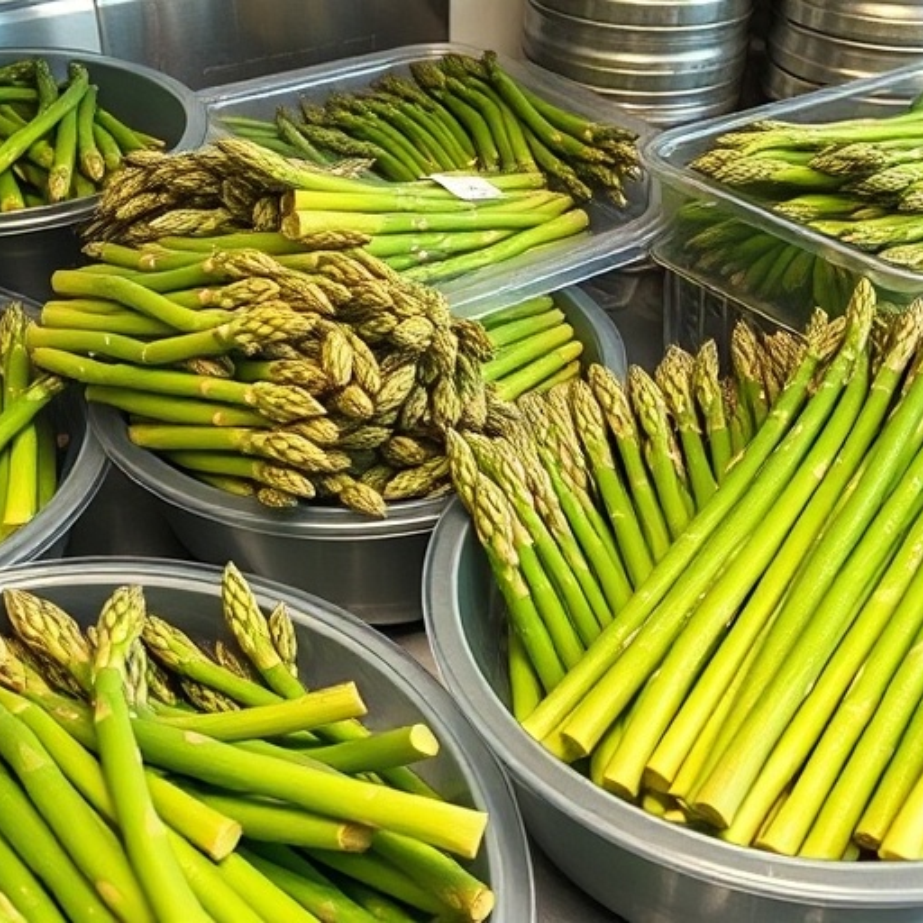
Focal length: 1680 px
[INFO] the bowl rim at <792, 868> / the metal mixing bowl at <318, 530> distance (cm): 33
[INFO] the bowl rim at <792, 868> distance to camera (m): 0.76
